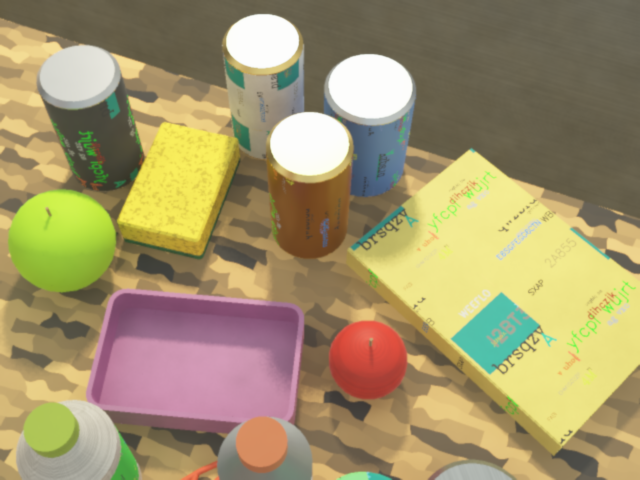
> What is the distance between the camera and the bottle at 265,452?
48.3 centimeters
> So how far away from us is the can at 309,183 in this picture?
61.3 centimeters
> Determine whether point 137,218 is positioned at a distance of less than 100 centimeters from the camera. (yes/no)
yes
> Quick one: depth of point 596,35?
103.6 centimeters
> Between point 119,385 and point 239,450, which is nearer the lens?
point 239,450
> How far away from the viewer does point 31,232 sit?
63.9 centimeters
